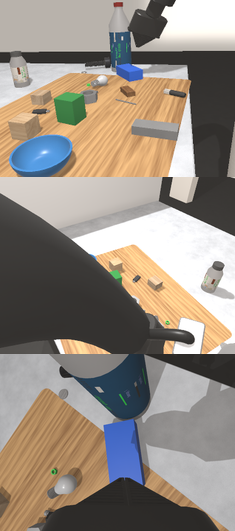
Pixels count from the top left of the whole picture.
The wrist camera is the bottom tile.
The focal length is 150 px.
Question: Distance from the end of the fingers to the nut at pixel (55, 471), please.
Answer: That's about 17.2 centimeters.

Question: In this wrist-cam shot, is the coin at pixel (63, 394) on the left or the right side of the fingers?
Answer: Should be left.

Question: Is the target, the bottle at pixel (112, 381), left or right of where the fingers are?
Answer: I'd say left.

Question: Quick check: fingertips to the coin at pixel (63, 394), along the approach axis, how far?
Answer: Still 17.9 centimeters.

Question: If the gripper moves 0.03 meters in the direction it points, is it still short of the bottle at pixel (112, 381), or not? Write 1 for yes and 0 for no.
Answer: 0

